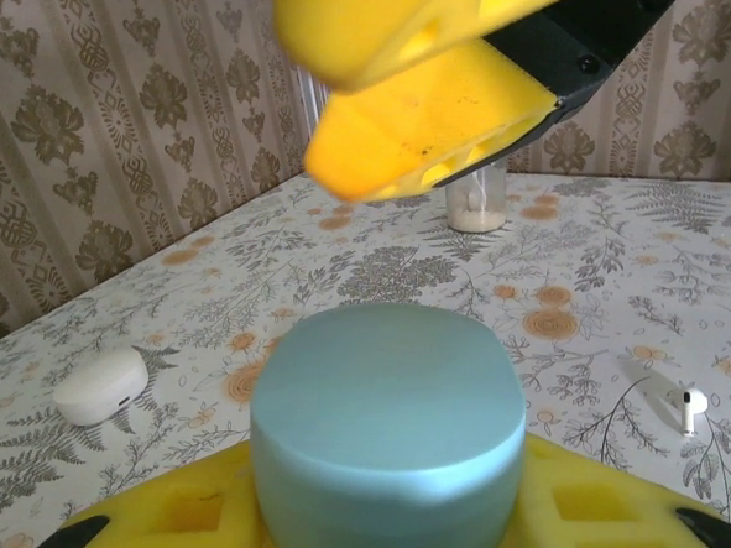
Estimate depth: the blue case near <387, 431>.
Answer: It's 2.4 inches away.
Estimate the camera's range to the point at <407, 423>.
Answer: 2.4 inches, roughly.
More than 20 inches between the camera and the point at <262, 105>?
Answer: yep
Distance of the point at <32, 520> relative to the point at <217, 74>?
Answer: That's roughly 21.7 inches.
